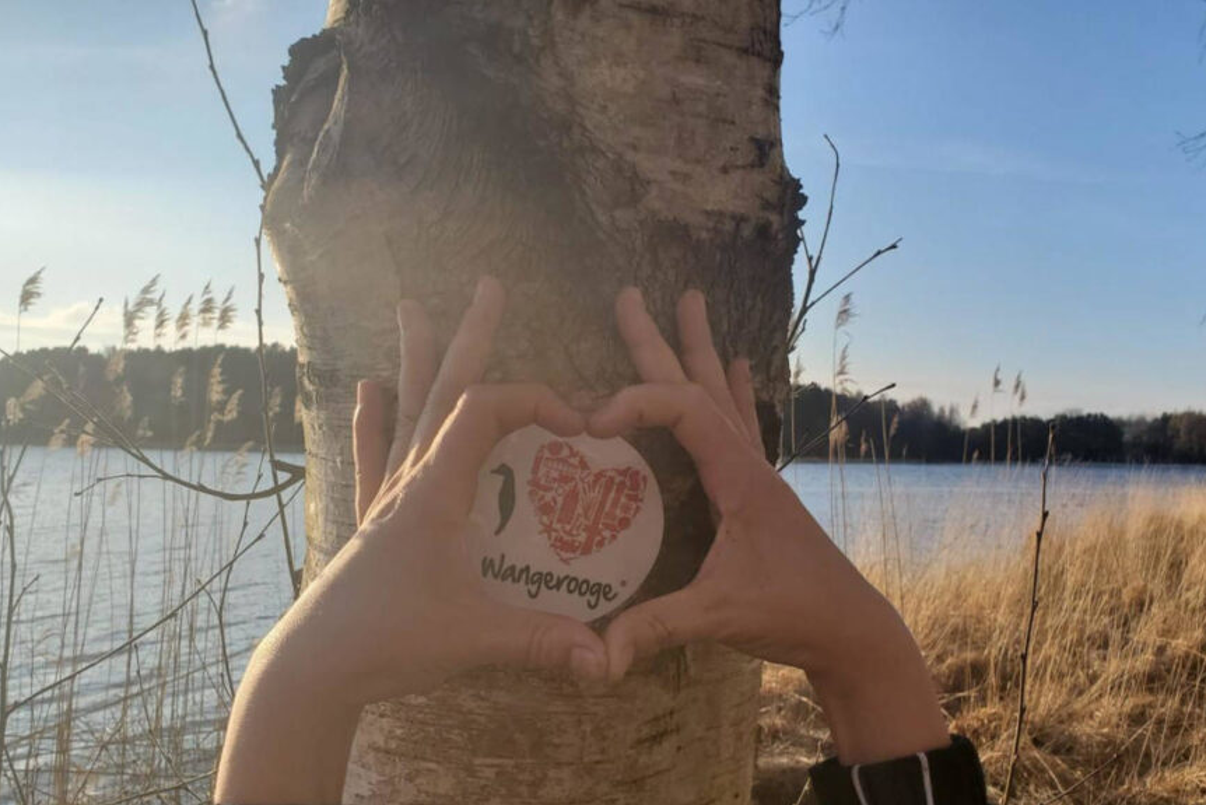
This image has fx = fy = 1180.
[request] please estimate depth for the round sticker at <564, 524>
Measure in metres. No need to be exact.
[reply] I'd say 0.63 metres.
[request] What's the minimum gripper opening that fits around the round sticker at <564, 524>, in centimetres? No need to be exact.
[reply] Looks like 9 centimetres.
